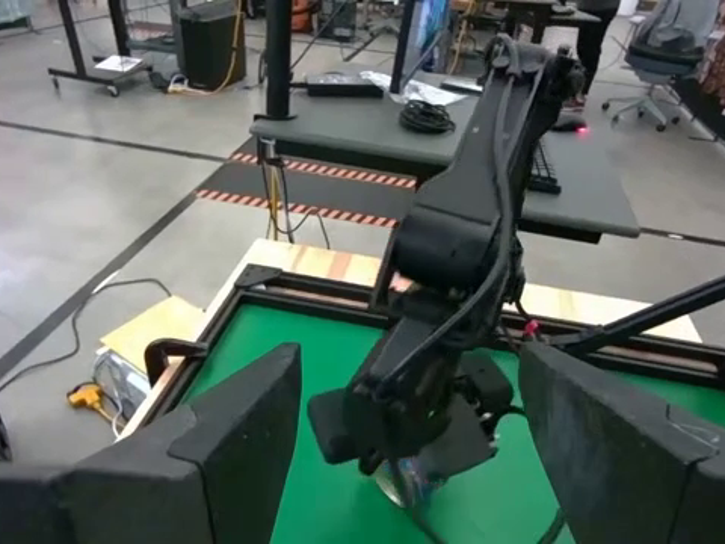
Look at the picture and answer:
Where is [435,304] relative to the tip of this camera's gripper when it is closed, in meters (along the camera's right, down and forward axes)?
(0.036, 0.001, 0.209)

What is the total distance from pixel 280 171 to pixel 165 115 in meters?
2.802

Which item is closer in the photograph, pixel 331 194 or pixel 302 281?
pixel 302 281

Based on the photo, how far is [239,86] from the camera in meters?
4.160

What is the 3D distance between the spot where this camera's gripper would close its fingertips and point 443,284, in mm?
215

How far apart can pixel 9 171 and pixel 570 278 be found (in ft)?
10.100

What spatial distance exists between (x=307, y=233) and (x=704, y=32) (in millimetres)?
3522

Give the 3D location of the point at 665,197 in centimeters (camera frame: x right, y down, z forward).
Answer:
(194.0, -47.8, 308.5)

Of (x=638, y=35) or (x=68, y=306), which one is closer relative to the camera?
(x=68, y=306)

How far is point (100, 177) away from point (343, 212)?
1.408 metres

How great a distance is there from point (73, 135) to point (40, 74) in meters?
1.375

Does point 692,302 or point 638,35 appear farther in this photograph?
point 638,35

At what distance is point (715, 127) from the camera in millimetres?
3982

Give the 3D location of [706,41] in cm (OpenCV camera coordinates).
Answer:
(262.7, -176.0, 367.5)

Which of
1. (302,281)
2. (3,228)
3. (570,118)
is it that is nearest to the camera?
(302,281)

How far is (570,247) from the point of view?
253.6 centimetres

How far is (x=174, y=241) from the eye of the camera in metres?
2.346

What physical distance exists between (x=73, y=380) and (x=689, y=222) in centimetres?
320.8

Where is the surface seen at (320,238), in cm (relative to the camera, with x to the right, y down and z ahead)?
(-20.3, -16.7, 242.0)

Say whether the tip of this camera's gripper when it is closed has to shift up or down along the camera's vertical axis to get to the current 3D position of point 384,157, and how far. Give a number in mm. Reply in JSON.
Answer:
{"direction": "up", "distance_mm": 238}

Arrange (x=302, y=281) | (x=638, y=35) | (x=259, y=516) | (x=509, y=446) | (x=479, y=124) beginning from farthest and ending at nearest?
(x=638, y=35) → (x=302, y=281) → (x=509, y=446) → (x=479, y=124) → (x=259, y=516)

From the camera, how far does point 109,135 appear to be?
321.8 cm

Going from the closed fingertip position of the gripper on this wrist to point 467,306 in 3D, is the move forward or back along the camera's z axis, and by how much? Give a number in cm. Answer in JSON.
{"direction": "forward", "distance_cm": 19.6}

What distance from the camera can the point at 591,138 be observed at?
4.153 ft

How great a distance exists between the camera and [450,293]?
1.056ft

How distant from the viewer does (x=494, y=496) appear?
1.706 feet

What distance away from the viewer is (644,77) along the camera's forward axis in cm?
378.8
